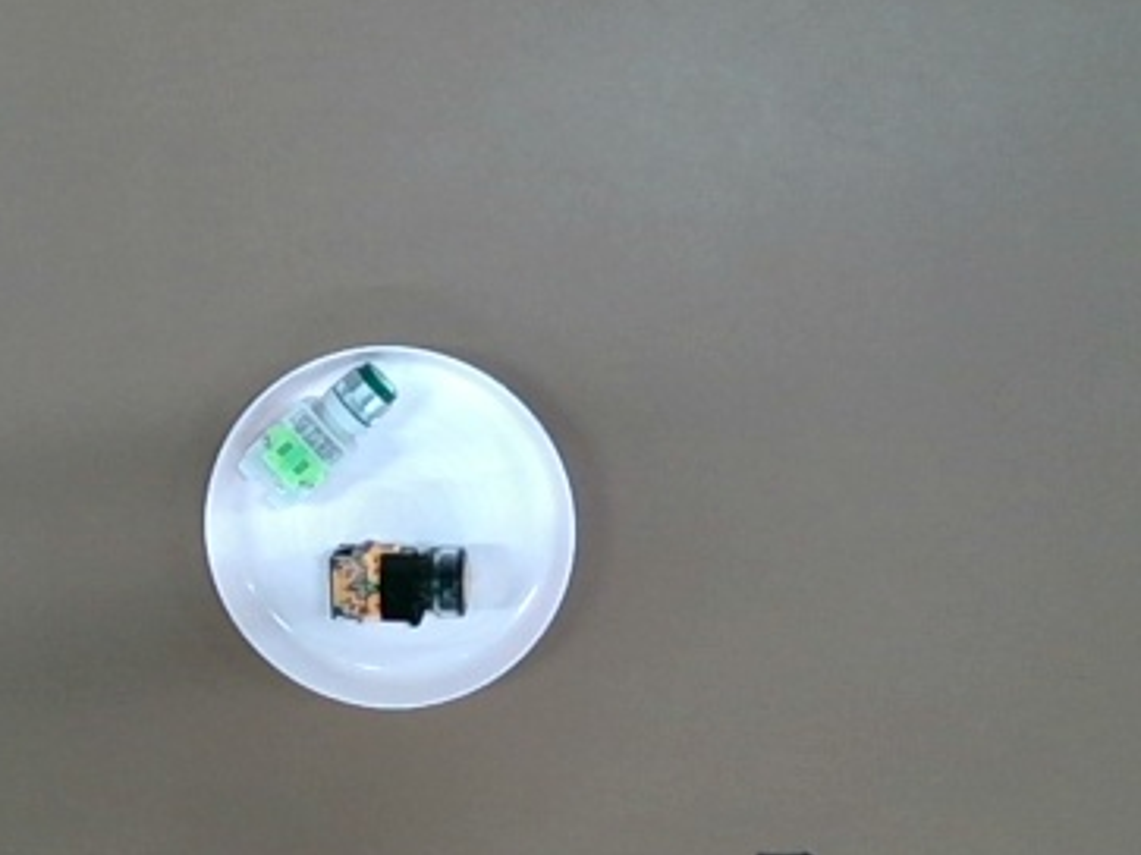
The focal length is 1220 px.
Pushed sideways the short way to the frame's border, which border does the switch hit, right or left?
Answer: left
Left or right: which direction should I push the switch to widen its gap from the photo's centre line?
Answer: left
